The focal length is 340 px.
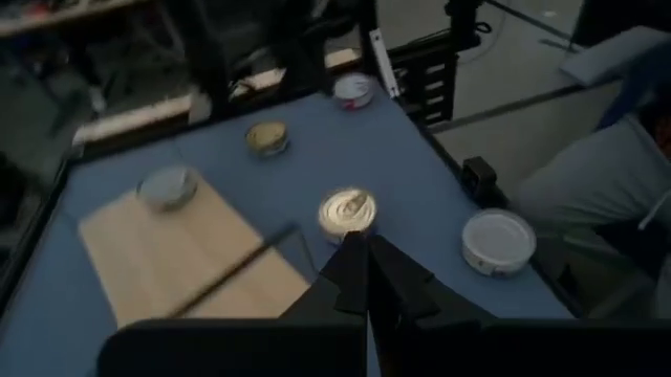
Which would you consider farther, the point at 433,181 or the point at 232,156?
the point at 232,156

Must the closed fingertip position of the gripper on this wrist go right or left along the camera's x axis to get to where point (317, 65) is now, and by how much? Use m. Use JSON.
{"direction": "left", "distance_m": 0.036}

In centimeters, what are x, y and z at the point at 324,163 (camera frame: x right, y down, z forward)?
(-2.6, -5.3, 63.5)

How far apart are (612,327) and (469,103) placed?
2292mm

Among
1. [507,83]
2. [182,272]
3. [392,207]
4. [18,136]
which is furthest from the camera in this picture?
[18,136]

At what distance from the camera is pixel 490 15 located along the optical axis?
9.841ft

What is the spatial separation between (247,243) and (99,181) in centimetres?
45.0

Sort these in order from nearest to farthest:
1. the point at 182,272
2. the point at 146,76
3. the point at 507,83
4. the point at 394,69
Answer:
1. the point at 182,272
2. the point at 394,69
3. the point at 507,83
4. the point at 146,76

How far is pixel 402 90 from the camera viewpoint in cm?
87.3

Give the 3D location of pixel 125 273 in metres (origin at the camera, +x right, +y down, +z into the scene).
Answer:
(-0.294, 0.113, 0.465)

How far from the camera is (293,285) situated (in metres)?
0.414

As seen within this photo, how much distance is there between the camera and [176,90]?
9.572ft

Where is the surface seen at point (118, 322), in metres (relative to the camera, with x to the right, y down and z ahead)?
(-0.271, 0.161, 0.416)

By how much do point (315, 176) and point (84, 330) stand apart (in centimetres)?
40.8

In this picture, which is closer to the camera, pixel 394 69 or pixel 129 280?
pixel 129 280

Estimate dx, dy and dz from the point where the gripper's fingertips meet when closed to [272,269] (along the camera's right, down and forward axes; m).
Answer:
(-0.095, 0.080, 0.324)

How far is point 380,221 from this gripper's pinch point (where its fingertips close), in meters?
0.416

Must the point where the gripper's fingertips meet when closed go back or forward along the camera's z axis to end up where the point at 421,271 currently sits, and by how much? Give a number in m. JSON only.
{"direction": "back", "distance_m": 0.032}

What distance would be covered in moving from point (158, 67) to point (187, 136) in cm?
309.0

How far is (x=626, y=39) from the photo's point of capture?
35.26 inches

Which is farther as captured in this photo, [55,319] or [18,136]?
[18,136]

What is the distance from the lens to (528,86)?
2141mm

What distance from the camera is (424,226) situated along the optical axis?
0.503 metres

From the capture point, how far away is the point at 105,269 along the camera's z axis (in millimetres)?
475

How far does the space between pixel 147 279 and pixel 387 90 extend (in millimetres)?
586

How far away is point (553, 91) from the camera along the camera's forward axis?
81.42 inches

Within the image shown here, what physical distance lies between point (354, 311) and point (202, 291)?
0.418m
